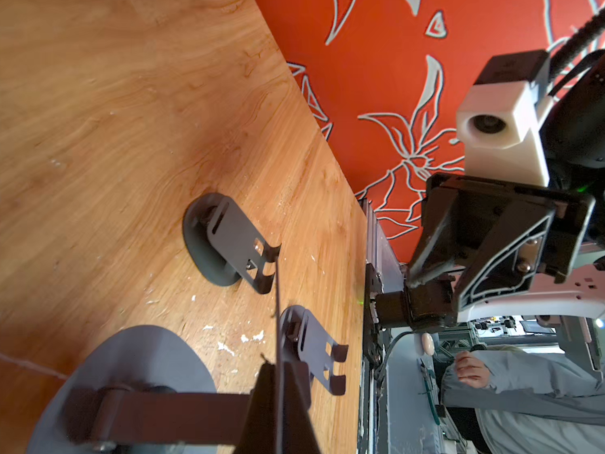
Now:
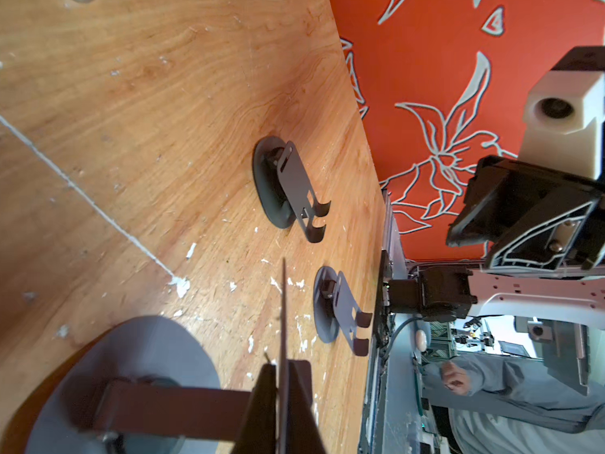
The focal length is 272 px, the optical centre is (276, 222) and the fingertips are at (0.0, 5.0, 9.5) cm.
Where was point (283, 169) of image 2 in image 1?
[216, 229]
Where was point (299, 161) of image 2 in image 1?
[239, 212]
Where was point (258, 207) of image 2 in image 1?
[194, 274]
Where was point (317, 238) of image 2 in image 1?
[266, 289]
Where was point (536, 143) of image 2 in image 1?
[478, 158]
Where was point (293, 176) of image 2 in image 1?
[230, 233]
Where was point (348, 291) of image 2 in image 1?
[318, 327]
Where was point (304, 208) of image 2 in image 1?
[250, 259]
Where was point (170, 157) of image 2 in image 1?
[71, 259]
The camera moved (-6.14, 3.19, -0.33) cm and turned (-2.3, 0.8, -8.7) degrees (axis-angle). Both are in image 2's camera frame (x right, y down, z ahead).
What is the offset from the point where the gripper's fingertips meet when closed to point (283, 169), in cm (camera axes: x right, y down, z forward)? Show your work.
Same point in image 1: (216, 229)
Lens distortion: small
With the camera's turn undone = (216, 229) rotated by (2.3, -0.8, 8.7) degrees = (212, 209)
Shift in x = 212 - 283 = -71 px
Pixels from centre = 212 - 276 = -64 px
Depth = (focal length * move right - pixels from centre * move ahead) / shift = (272 * (-6.14) - (-64) * (-0.33)) / (-71) = (-1670.08 - 21.12) / (-71) = -1691.2 / (-71) = 23.8 cm
Right of the camera: about 0.6 cm
Down from the camera: about -4.3 cm
Offset = (right, down, depth) - fingertips = (0.6, -4.3, 23.8) - (0.0, 5.0, 9.5) = (0.6, -9.3, 14.3) cm
If I closed now, would that point be between the fingertips? no
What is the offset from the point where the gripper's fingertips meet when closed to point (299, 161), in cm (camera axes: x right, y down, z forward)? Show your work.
Same point in image 1: (239, 212)
Lens distortion: small
With the camera's turn undone = (239, 212) rotated by (2.3, -0.8, 8.7) degrees = (238, 195)
Shift in x = 238 - 299 = -61 px
Pixels from centre = 238 - 276 = -38 px
Depth = (focal length * move right - pixels from centre * move ahead) / shift = (272 * (-6.14) - (-38) * (-0.33)) / (-61) = (-1670.08 - 12.54) / (-61) = -1682.62 / (-61) = 27.6 cm
Right of the camera: about 2.3 cm
Down from the camera: about -5.8 cm
Offset = (right, down, depth) - fingertips = (2.3, -5.8, 27.6) - (0.0, 5.0, 9.5) = (2.3, -10.8, 18.1) cm
If I closed now, would that point be between the fingertips? no
